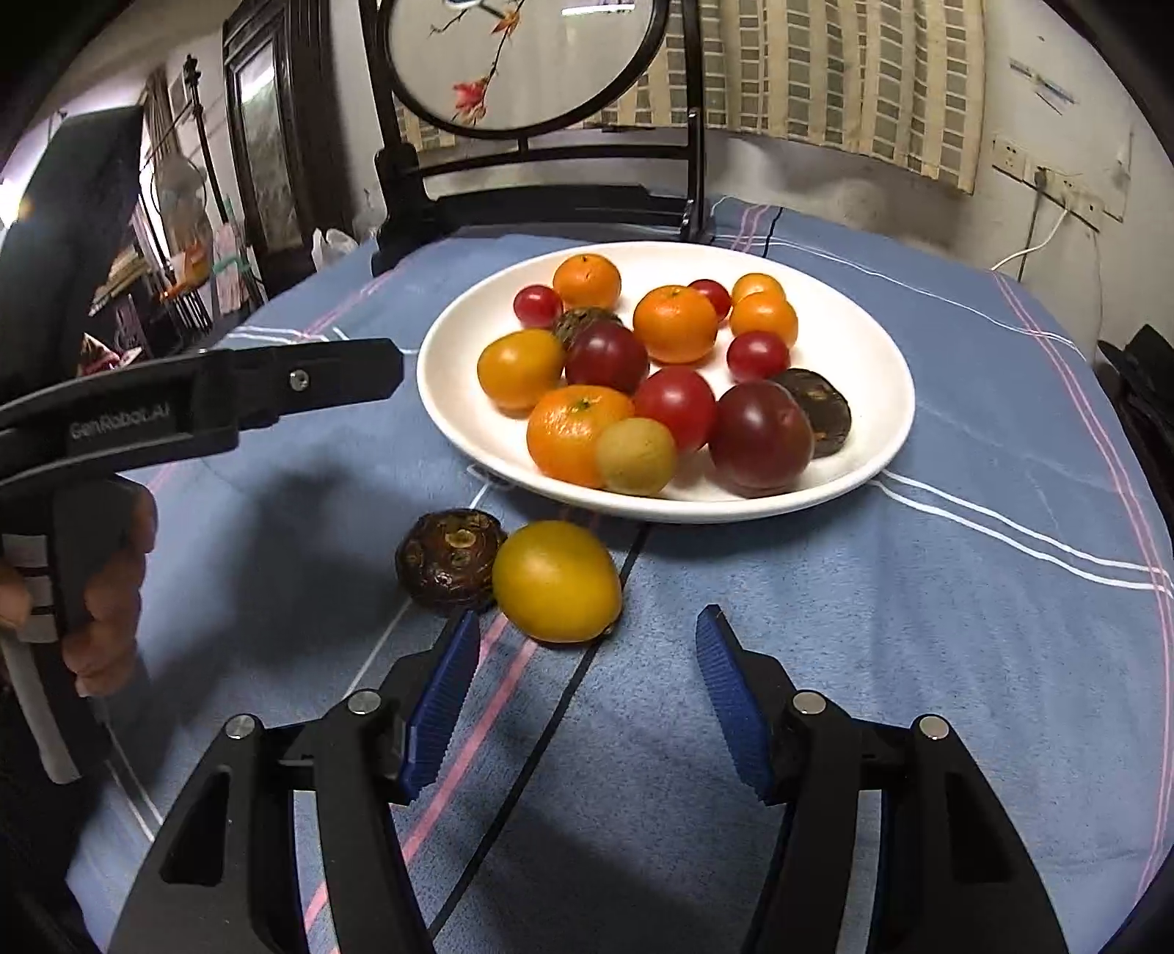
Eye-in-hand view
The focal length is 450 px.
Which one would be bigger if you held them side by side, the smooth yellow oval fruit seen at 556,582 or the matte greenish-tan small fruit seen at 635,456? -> smooth yellow oval fruit
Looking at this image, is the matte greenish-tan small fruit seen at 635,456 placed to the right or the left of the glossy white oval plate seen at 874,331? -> left
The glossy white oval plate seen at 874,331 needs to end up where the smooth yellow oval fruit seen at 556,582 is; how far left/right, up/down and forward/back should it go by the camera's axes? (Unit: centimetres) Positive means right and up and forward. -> -17.3, -12.0, -8.3
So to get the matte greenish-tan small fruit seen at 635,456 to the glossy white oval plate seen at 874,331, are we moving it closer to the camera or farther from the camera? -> farther
